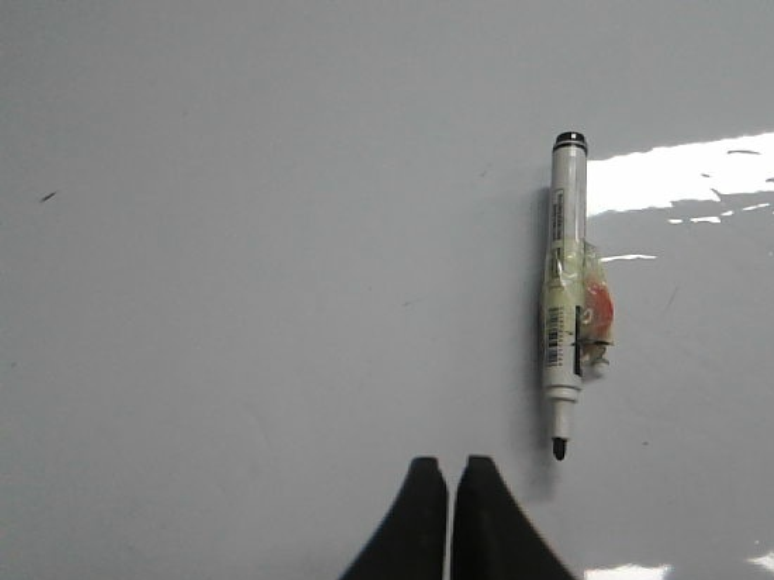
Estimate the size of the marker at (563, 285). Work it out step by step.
True size ≈ 13.6 cm
Edges: (559, 459), (567, 133)
Apparent size = √((567 - 559)² + (459 - 133)²) = 326 px
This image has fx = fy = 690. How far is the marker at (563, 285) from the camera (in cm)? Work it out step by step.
Distance from the camera = focal length × true size / apparent size = 690 × 13.6 / 326 = 28.8 cm
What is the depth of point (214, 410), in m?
0.293
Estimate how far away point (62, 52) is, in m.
0.374
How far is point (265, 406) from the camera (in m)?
0.292
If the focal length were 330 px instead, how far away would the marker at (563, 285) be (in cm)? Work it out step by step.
Distance from the camera = focal length × true size / apparent size = 330 × 13.6 / 326 = 13.8 cm
